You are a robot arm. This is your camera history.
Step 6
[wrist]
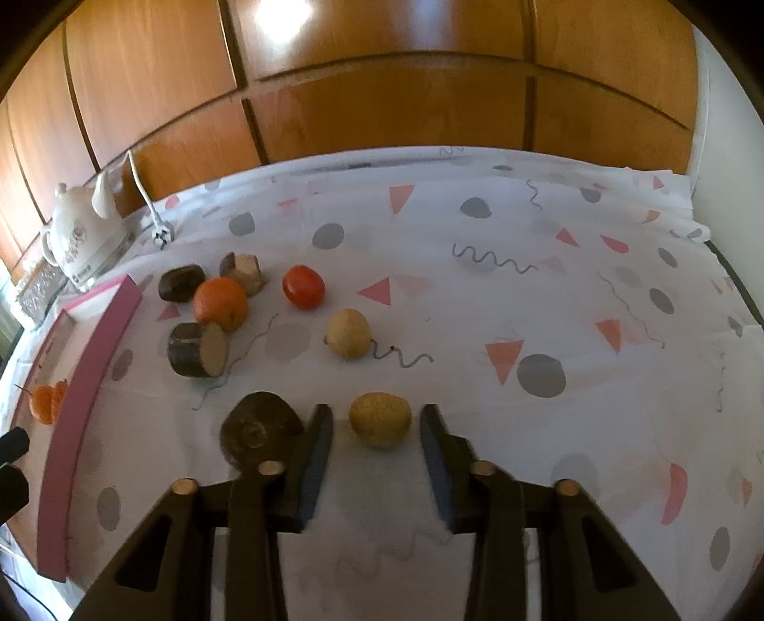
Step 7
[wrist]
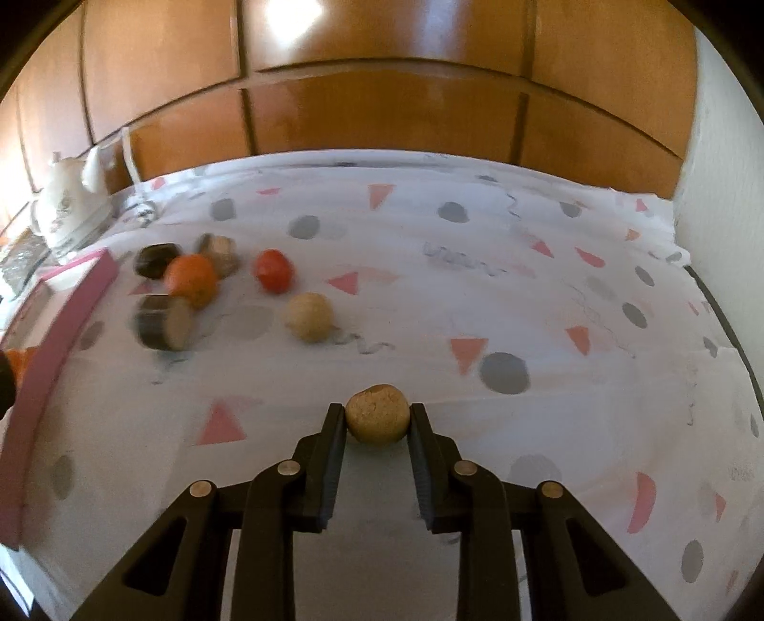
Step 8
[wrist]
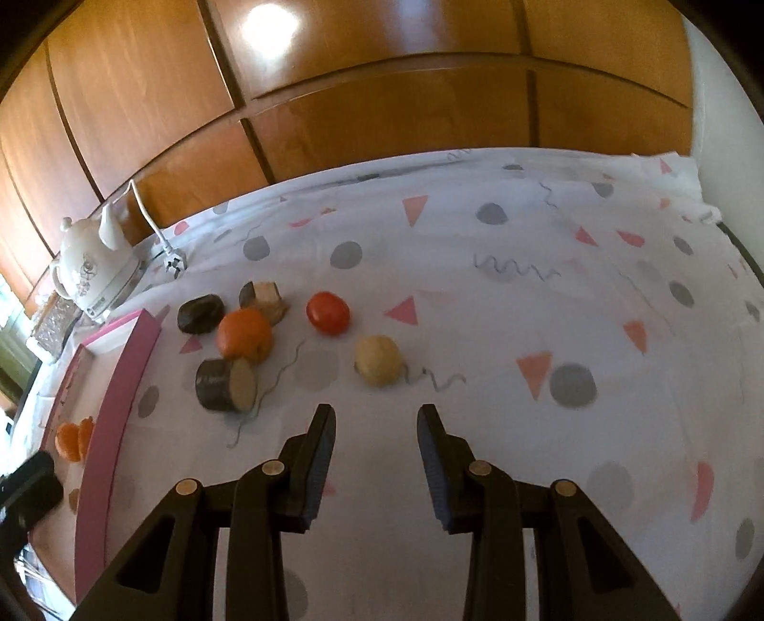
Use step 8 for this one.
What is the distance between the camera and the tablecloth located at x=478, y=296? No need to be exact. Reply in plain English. About 0.19 metres from the camera.
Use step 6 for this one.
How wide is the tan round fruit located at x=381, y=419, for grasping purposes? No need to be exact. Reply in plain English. I'd estimate 0.03 metres.
